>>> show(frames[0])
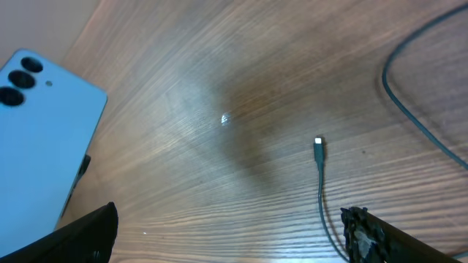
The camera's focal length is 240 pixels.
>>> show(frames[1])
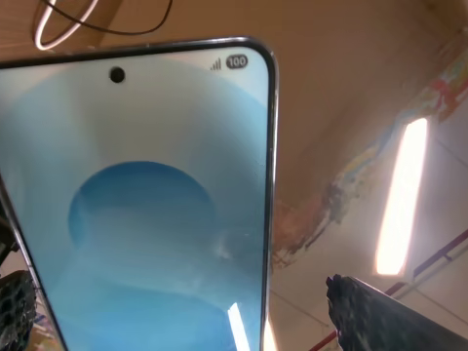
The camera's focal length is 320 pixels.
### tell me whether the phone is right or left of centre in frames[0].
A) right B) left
B

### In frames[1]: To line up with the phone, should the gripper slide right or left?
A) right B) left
B

